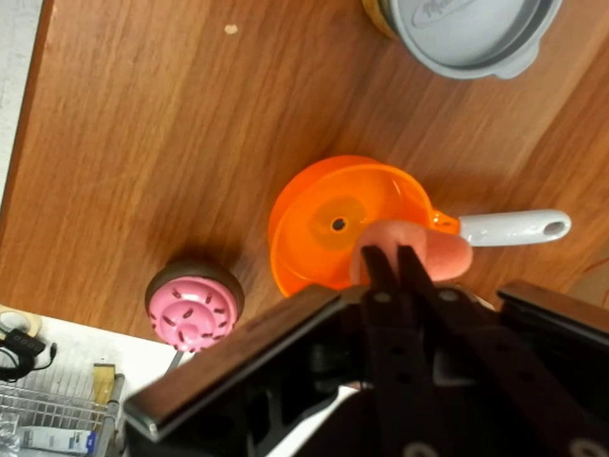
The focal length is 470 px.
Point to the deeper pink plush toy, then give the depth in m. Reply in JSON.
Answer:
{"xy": [193, 310], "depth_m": 0.224}

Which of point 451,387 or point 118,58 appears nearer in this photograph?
point 451,387

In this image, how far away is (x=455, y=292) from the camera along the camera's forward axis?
5.12 inches

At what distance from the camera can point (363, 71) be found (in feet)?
0.742

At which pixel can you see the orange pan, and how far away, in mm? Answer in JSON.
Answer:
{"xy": [311, 250], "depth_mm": 259}

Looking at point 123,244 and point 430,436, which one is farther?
point 123,244

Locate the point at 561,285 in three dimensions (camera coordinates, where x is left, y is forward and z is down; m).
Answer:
(-0.172, 0.310, 0.038)

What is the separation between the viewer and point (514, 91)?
0.790 ft

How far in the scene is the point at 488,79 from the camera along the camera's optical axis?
23.6 centimetres

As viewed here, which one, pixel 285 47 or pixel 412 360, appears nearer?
pixel 412 360

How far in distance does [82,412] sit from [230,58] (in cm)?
121.8

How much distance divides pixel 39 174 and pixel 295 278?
13.7 cm

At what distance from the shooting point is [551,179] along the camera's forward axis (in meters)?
0.269

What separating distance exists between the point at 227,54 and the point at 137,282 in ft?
0.441

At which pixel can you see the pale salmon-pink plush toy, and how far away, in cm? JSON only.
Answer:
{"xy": [450, 255], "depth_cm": 17.2}

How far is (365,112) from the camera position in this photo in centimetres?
23.6

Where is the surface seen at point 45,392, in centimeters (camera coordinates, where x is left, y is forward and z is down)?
(67.2, 122.1, 42.7)

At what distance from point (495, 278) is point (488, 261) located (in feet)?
0.049

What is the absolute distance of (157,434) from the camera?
0.081 meters

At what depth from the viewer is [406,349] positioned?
0.097 m
